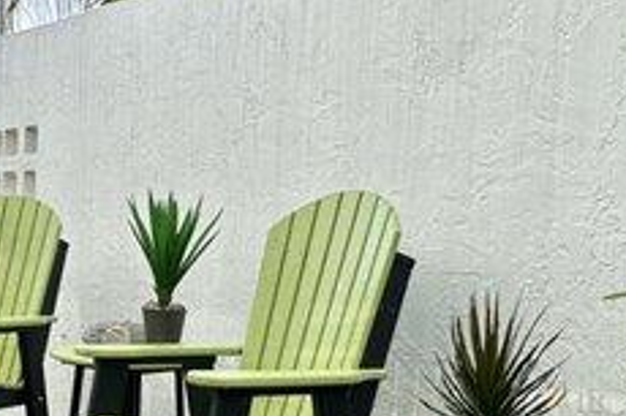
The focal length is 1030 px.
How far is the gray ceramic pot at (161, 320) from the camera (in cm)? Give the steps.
Opposite edges: (142, 321), (185, 321)
Physical span ≈ 13.5 cm
Apparent span = 185 - 142 = 43 px
Distance from the camera = focal length × physical span / apparent span = 1030 × 13.5 / 43 = 323.4 cm
